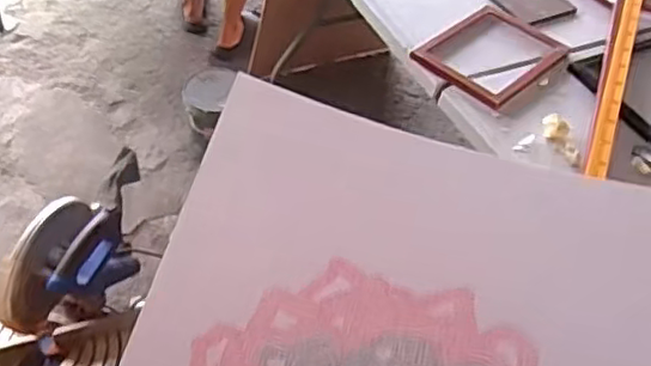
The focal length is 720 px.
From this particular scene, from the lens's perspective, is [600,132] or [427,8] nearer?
[600,132]

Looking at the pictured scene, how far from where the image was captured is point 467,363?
51.1 cm

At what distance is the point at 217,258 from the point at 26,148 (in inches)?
63.64

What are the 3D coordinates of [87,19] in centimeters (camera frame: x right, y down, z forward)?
(-80.8, -55.6, 237.8)

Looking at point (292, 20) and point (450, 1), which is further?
point (292, 20)

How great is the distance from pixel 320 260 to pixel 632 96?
0.910 metres

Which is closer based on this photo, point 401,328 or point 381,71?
point 401,328

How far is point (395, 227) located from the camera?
21.42 inches

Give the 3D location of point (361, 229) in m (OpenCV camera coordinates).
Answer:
(0.027, 0.034, 0.543)

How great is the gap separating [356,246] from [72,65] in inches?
74.63

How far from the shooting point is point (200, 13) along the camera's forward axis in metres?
2.370

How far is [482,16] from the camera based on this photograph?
4.445 feet

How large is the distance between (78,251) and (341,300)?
2.780ft

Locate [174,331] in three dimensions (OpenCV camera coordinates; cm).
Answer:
(-10.6, 10.4, 49.8)

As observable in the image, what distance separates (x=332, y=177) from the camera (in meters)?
0.545

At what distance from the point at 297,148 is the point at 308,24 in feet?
4.788

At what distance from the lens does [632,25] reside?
4.310 ft

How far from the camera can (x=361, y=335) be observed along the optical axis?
525 mm

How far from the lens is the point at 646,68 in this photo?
1.319 metres

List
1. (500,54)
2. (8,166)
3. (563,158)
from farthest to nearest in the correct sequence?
(8,166) → (500,54) → (563,158)

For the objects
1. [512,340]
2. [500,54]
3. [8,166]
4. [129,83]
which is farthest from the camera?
[129,83]

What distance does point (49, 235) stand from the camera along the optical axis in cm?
130.1

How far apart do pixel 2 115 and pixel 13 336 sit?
80.3cm
